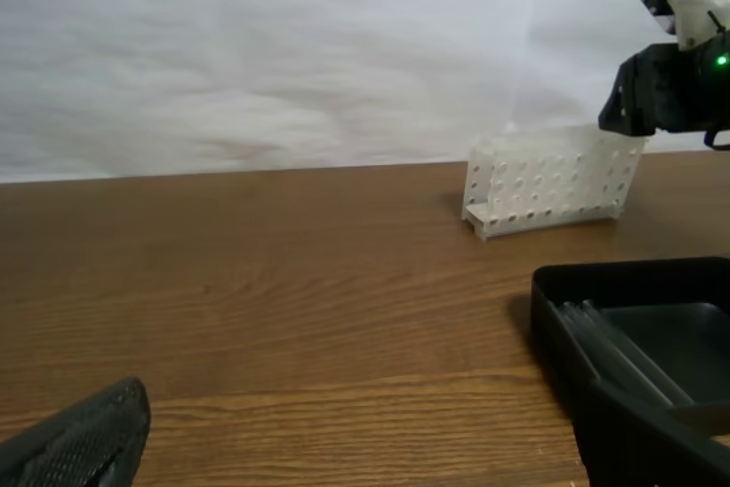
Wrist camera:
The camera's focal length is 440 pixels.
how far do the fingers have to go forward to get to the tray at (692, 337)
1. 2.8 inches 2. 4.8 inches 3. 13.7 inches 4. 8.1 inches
4.
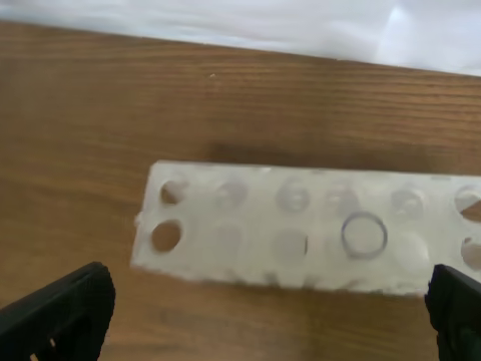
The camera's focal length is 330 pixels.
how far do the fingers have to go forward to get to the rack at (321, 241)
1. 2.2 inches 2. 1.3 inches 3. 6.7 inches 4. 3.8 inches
1.
